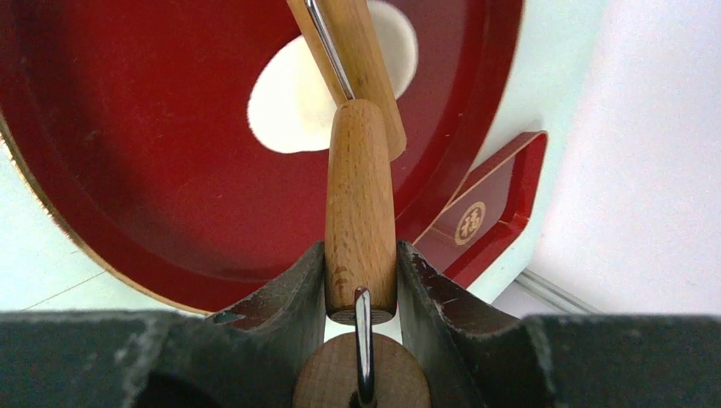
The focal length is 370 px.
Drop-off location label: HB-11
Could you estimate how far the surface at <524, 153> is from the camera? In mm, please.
437

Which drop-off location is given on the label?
The drop-off location is HB-11.

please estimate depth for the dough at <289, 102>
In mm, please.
193

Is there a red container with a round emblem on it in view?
Yes, there is a red container with a round emblem on it.

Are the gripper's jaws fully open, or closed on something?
The jaws are closed on a wooden handle.

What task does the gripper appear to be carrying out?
It appears to be rolling out a piece of white dough with a wooden roller.

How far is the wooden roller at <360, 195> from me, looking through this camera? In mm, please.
130

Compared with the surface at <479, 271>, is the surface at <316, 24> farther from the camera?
no

